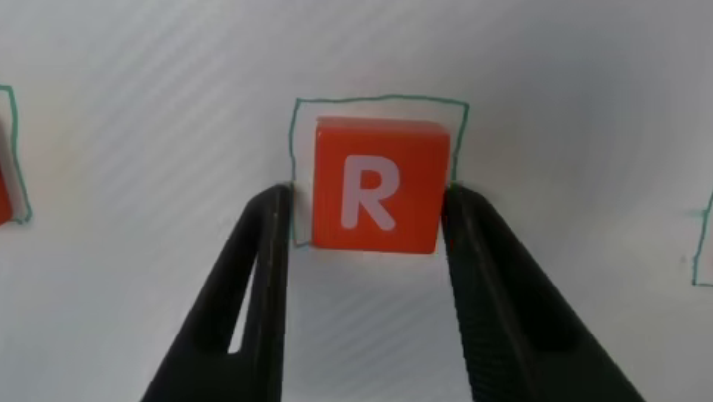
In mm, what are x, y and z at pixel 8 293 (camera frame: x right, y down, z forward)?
(-100, 26, 128)

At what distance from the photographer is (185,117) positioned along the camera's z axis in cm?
11.5

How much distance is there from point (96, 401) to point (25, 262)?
50 millimetres

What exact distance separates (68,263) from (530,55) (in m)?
0.13

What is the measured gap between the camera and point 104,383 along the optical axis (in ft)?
0.46

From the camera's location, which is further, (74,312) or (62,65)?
(74,312)

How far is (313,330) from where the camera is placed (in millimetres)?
136

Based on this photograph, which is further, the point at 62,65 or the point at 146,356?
the point at 146,356

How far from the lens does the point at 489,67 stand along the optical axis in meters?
0.12

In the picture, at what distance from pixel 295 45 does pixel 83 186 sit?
0.07 metres

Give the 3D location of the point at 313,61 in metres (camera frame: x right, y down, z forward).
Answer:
(-0.010, -0.033, 0.112)

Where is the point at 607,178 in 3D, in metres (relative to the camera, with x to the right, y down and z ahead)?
(0.063, -0.006, 0.125)

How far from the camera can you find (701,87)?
0.12m

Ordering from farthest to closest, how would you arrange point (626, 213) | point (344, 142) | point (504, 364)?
point (626, 213) → point (344, 142) → point (504, 364)

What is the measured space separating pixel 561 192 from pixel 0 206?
14.5 centimetres

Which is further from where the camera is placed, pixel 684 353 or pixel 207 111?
pixel 684 353

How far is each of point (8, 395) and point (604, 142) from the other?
7.37 inches

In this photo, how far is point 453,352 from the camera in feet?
0.46

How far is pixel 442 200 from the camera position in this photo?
0.366ft

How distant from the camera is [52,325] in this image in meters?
0.13

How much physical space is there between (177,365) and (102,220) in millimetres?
67

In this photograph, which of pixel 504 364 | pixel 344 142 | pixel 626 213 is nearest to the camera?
pixel 504 364

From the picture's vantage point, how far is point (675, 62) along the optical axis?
11.6 cm
